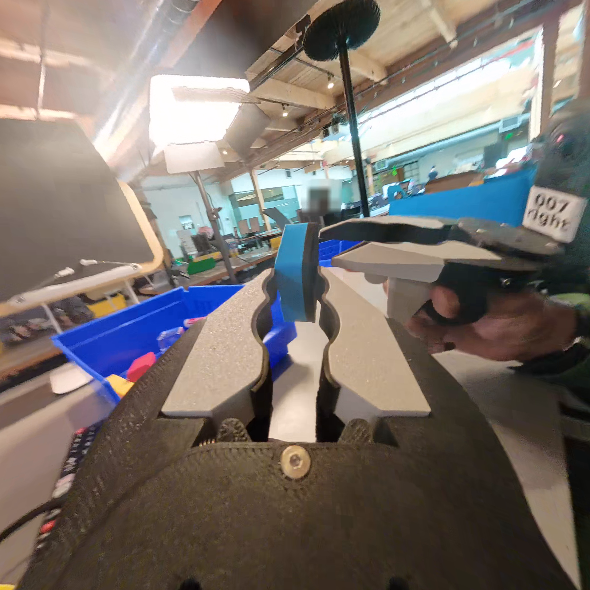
(1) Please determine how far apart the surface at 542,76 and the grey table at 513,406 are.
Options: 3156 mm | 6339 mm | 1571 mm
Solution: 6339 mm
(2) Please determine how far apart the surface at 260,531 and the surface at 82,283 are.
Options: 356 mm | 631 mm
Solution: 631 mm
(3) Please determine how far apart the surface at 48,355 and the surface at 179,397 are.
Options: 1736 mm | 8787 mm | 5118 mm | 2981 mm
Solution: 1736 mm
(4) Please determine how far apart the surface at 561,131 and the surface at 102,246 are.
Options: 704 mm | 336 mm
Solution: 704 mm
